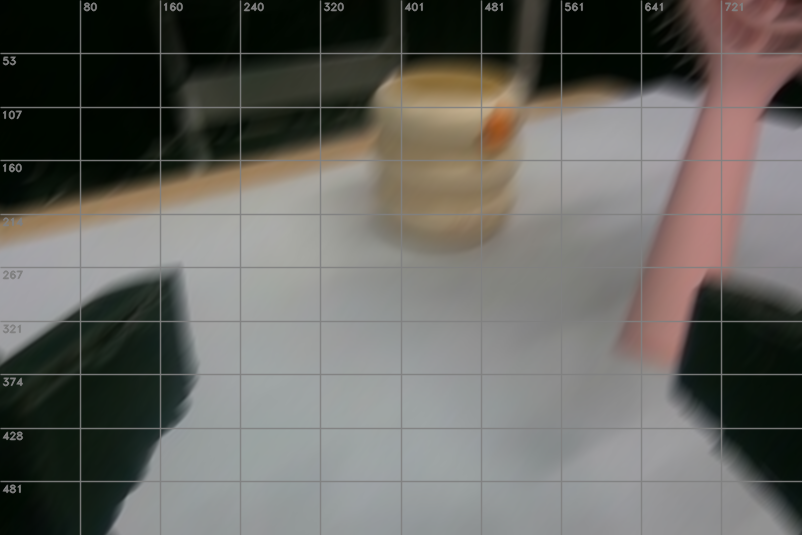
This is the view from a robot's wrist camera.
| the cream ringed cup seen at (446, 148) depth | 30.8 cm |
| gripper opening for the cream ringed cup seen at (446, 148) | 9.5 cm |
